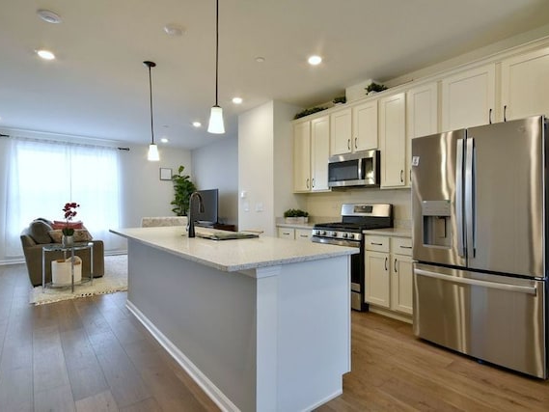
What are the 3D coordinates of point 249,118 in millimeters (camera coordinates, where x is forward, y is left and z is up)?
(4940, 384, 1363)

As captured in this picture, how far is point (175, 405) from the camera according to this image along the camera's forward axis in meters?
1.87

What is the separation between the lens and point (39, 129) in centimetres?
631

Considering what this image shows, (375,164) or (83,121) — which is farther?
(83,121)

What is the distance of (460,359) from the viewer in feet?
7.82

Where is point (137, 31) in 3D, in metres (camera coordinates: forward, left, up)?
(2.70, 1.15, 1.47)

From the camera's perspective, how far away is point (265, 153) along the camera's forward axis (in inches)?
180

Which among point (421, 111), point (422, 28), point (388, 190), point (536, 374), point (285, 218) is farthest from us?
point (285, 218)

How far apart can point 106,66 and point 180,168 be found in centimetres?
471

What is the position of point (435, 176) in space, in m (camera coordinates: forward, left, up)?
(2.55, -1.31, 0.24)

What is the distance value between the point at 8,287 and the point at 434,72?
6155mm

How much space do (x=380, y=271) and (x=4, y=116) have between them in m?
6.30

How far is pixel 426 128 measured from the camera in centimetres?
311

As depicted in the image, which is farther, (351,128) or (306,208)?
(306,208)

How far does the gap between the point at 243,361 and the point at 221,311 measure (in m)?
0.33

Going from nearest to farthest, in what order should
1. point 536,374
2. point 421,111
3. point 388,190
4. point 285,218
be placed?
point 536,374 → point 421,111 → point 388,190 → point 285,218

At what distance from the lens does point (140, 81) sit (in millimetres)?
3804

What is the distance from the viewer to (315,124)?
169 inches

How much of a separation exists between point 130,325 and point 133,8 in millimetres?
2760

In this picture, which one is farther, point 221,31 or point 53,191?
point 53,191

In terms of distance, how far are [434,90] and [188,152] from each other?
6.75 metres

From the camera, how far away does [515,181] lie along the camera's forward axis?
84.2 inches

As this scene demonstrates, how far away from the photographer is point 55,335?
2919 mm
